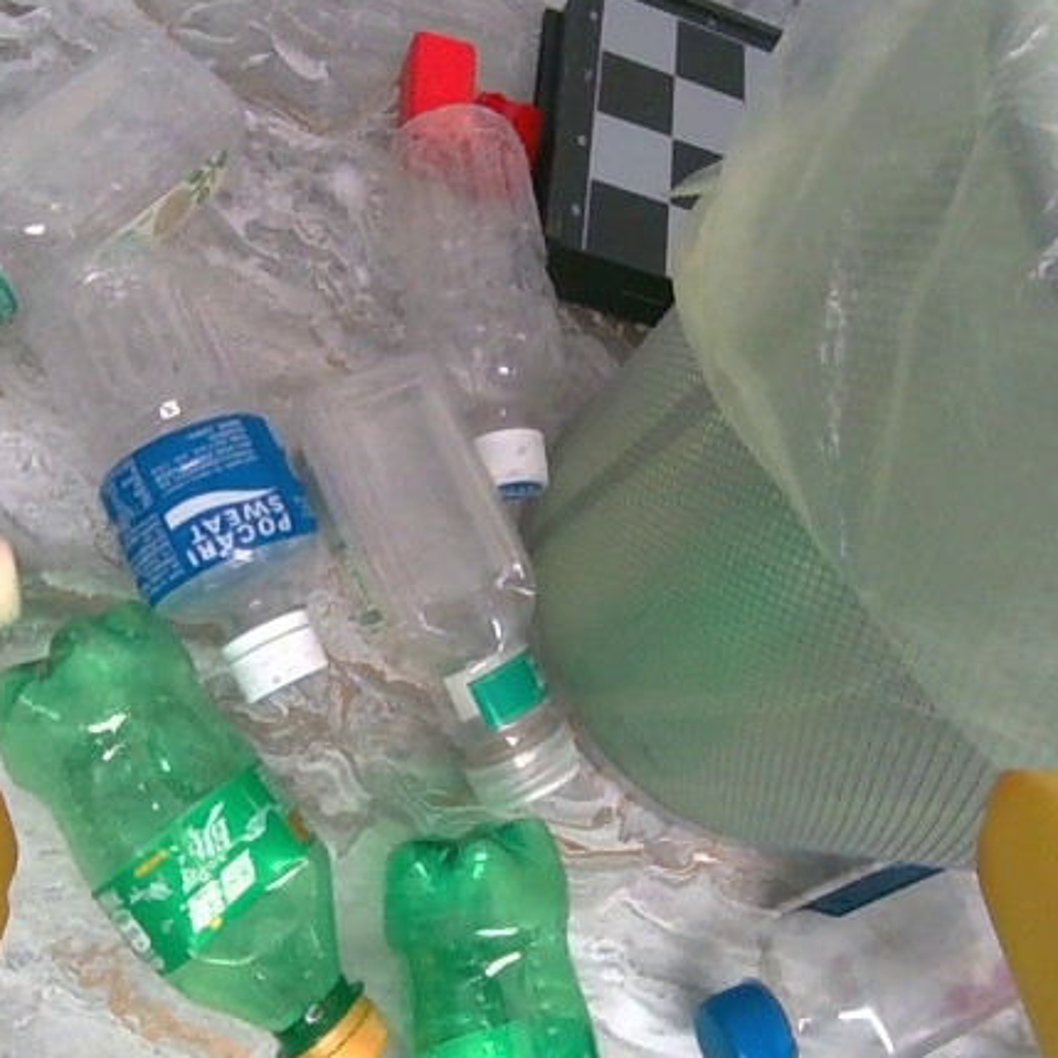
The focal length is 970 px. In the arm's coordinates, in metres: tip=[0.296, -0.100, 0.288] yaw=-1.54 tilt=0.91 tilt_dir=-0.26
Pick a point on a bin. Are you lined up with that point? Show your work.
Bin: at (861, 492)
Where the gripper would land if lowered straight down: (238, 871)
Error right in the picture ~ 0.093 m
Error up in the picture ~ 0.065 m
Picture right, in the arm's axes = (cos(yaw), sin(yaw)) = (cos(-1.54), sin(-1.54)) = (0.031, -1.000)
Picture up, in the arm's axes = (-sin(yaw), cos(yaw)) = (1.000, 0.031)
Move = error right * picture right + error up * picture up = 0.093 * (0.031, -1.000) + 0.065 * (1.000, 0.031) = (0.068, -0.091) m
Target = tip + move = (0.296, -0.100) + (0.068, -0.091) = (0.364, -0.191) m
Distance to move = sqrt(0.068**2 + (-0.091)**2) = 0.114 m
Lined up (within 0.02 m)? 0.114 >= 0.02, so no
